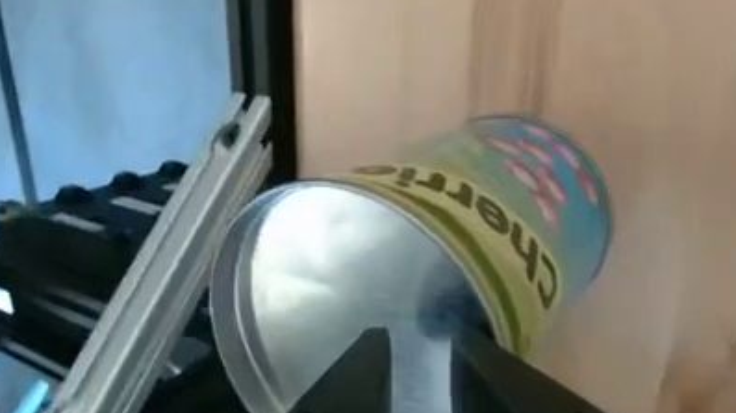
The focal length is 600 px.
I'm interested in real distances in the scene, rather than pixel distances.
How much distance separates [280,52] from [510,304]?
156 mm

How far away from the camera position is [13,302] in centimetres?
35.0

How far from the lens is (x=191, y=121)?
1200 mm

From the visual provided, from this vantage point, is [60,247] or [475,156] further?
[60,247]

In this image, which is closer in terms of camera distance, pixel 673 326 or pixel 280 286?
pixel 280 286

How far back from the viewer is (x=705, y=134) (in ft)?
0.52

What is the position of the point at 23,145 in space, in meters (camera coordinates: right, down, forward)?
(-0.885, -0.155, 1.545)

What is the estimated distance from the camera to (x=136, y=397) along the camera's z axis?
7.95 inches

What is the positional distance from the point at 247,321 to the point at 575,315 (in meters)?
0.11

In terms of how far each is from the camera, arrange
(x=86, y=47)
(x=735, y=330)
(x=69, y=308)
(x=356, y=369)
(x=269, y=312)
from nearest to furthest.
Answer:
(x=356, y=369)
(x=269, y=312)
(x=735, y=330)
(x=69, y=308)
(x=86, y=47)

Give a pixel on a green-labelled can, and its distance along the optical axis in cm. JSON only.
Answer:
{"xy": [495, 226], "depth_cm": 11.0}

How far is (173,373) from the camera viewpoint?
0.23m

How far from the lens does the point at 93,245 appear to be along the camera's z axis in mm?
335

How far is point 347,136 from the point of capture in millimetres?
221

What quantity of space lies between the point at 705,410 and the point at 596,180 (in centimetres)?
7.8

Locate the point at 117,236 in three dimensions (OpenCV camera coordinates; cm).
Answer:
(-14.2, 1.7, 33.9)

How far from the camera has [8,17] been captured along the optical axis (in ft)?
4.74

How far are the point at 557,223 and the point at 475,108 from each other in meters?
0.07
